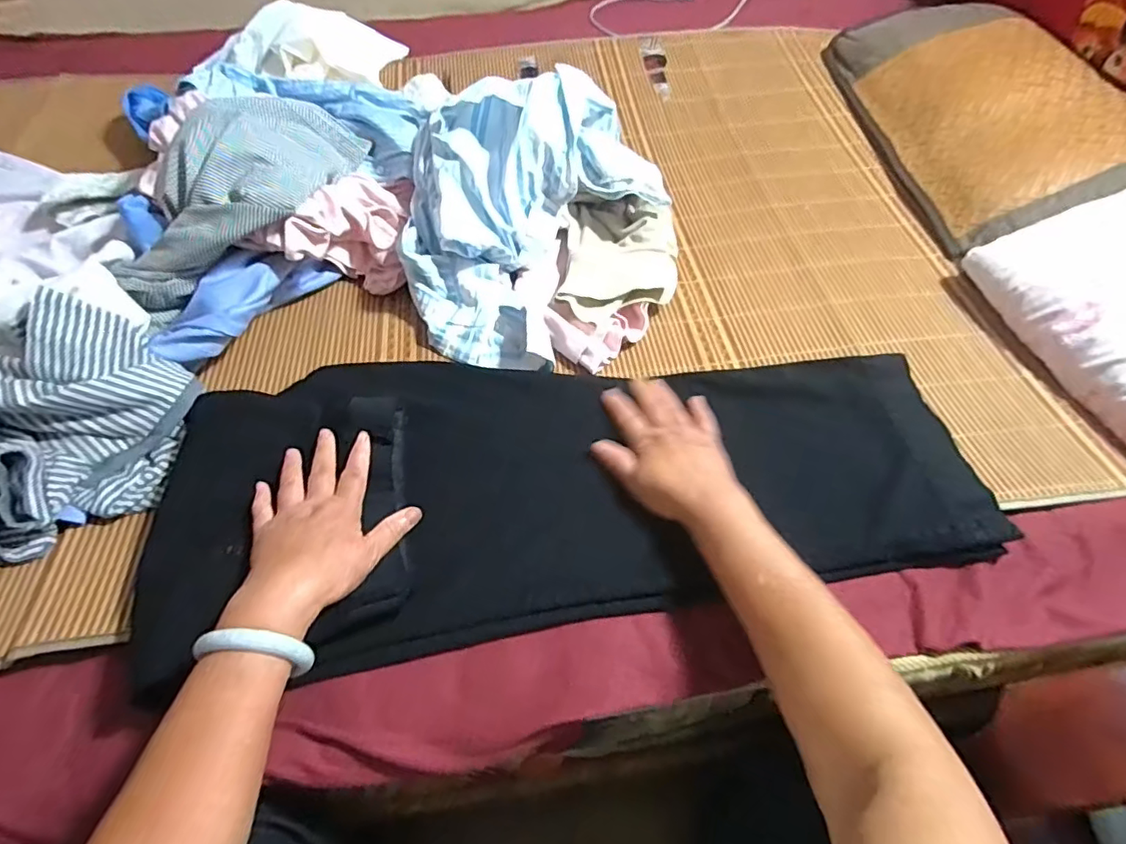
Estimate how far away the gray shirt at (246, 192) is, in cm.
65.9
